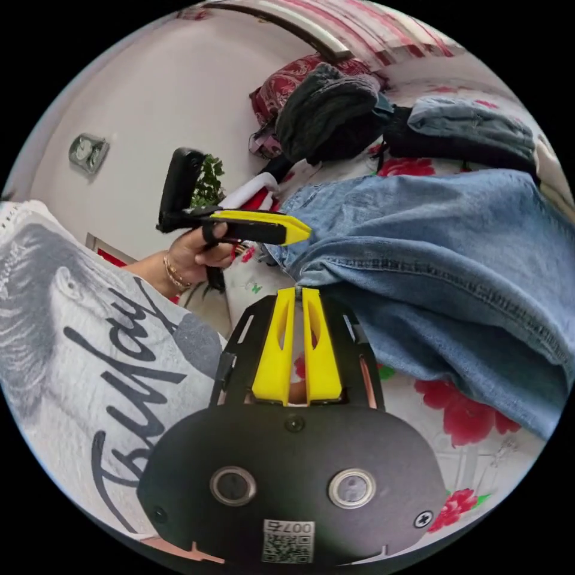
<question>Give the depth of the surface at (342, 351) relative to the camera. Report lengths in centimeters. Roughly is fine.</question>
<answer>It's about 7 cm away.</answer>
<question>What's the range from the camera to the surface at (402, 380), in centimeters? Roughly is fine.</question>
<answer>About 15 cm from the camera.</answer>
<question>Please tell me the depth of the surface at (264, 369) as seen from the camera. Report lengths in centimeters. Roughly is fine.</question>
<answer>Looks like 7 cm.</answer>
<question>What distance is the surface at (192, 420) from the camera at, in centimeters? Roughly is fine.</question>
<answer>About 4 cm.</answer>
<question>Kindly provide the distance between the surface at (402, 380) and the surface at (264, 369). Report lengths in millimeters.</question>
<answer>roughly 168 mm</answer>
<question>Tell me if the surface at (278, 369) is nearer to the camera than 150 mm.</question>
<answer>yep</answer>
